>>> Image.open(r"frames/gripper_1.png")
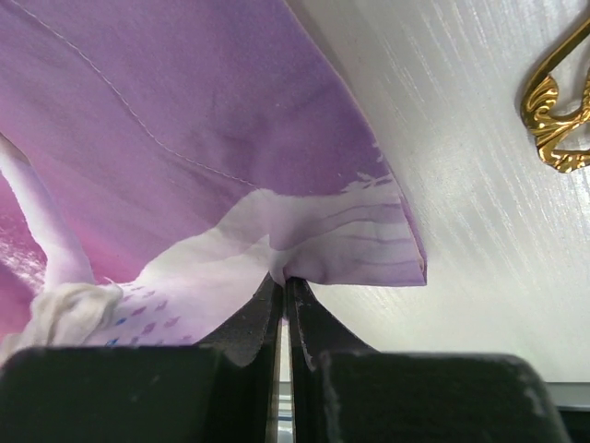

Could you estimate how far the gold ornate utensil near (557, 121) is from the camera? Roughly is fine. 73 millimeters
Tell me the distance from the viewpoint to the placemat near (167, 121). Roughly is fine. 95 millimeters
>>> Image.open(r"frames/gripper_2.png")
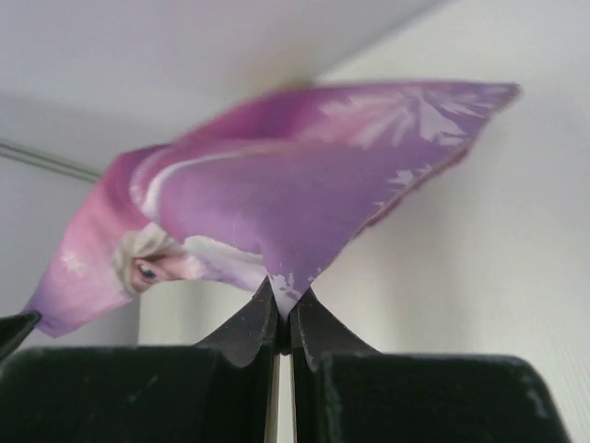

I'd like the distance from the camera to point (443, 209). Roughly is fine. 477 millimeters
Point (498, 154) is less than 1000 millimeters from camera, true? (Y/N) Y
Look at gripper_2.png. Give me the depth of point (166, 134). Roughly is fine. 832 millimeters
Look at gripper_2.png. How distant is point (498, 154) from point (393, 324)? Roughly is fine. 259 millimeters
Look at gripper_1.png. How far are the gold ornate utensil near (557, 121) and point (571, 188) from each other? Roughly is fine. 22 millimeters
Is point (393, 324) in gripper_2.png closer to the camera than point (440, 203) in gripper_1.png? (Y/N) N
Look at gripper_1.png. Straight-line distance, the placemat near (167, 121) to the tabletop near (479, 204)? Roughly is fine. 86 millimeters
